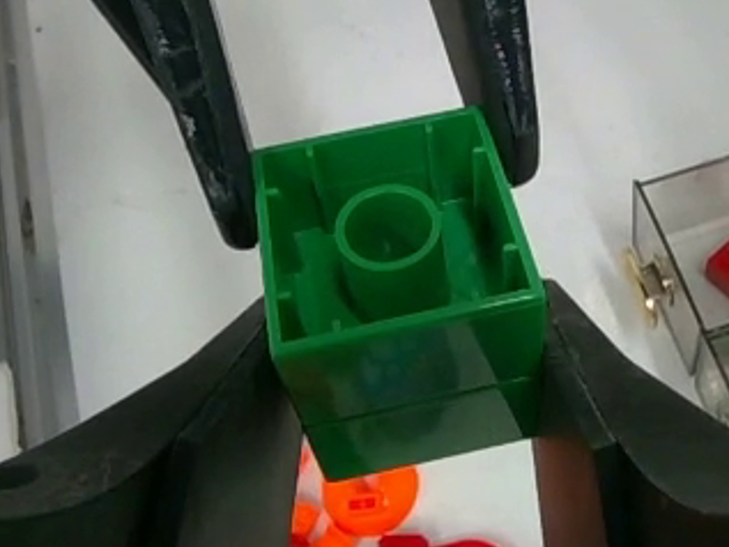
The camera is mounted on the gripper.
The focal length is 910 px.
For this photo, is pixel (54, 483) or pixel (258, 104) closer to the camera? Pixel (54, 483) is the nearer one.
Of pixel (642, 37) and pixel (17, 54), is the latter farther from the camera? Yes.
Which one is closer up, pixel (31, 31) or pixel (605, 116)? It looks like pixel (605, 116) is nearer.
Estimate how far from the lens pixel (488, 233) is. Close to 4.8 inches.
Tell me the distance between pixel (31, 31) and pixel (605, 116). About 15.7 inches.
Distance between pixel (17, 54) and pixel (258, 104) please Roughly 7.7 inches.
